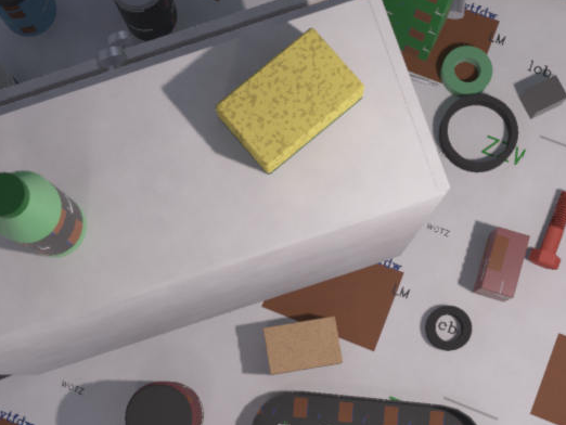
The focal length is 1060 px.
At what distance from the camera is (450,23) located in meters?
1.321

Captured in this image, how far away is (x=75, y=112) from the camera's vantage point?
0.876 m

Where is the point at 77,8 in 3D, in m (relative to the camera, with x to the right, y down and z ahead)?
(-0.261, -0.260, 1.335)

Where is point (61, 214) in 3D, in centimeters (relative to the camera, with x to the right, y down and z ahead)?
(-16.2, 0.1, 77.1)

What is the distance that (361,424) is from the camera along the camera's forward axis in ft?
4.077

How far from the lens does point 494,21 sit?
132.0 cm

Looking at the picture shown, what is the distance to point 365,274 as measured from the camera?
1.273 m

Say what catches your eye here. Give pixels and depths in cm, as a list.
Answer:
- jar (164, 416): 114.1 cm

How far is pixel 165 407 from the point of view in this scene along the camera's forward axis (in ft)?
3.749

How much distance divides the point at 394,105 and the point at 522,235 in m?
0.404

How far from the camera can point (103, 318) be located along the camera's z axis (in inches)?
36.45

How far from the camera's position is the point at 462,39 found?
1317 millimetres
